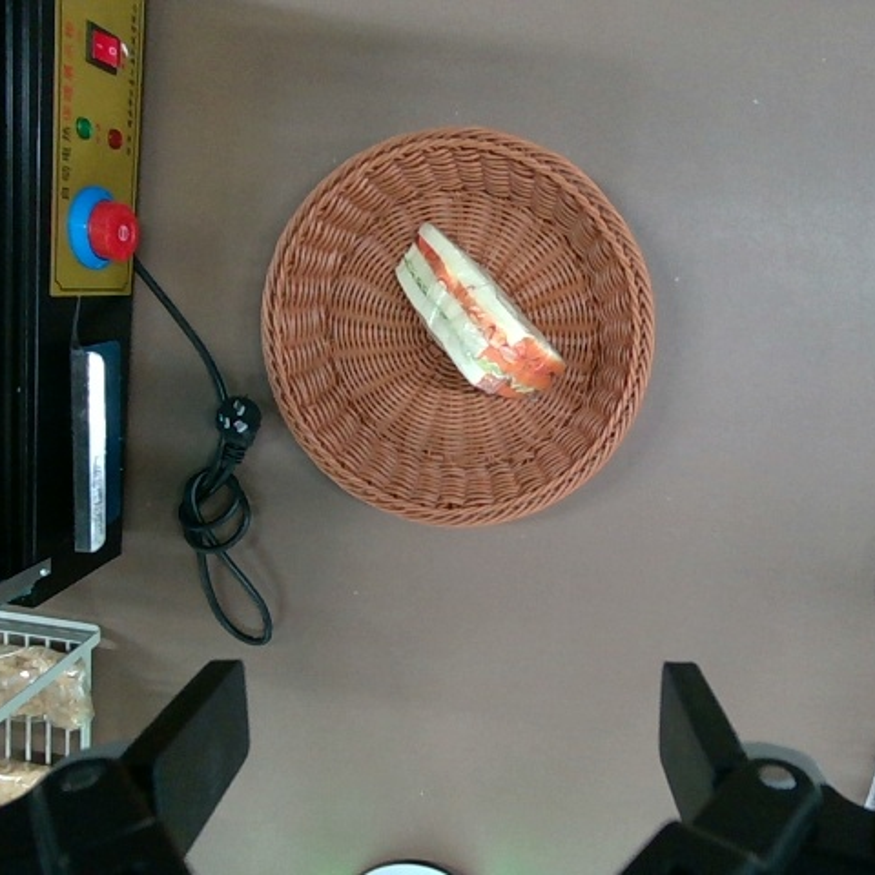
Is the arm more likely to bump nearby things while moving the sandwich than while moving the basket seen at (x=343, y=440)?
no
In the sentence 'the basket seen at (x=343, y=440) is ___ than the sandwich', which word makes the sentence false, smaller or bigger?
smaller
